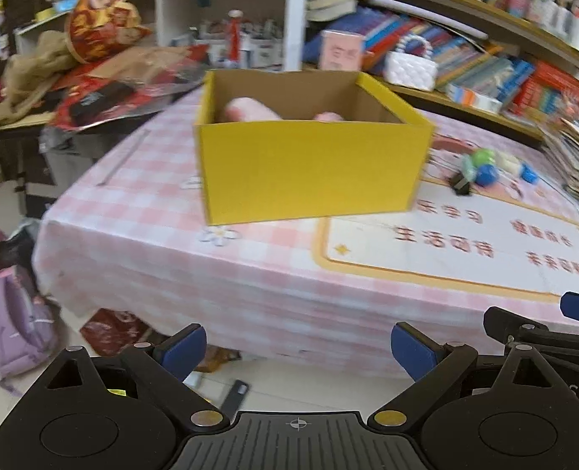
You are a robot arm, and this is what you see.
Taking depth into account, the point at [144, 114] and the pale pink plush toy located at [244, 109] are 28.8 cm apart.
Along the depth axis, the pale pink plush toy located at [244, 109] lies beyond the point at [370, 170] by 7.6 cm.
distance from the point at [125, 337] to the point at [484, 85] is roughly 128.9 cm
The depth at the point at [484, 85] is 67.0 cm.
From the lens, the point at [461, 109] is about 67.2 cm away.
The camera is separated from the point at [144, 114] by 54.8 cm.
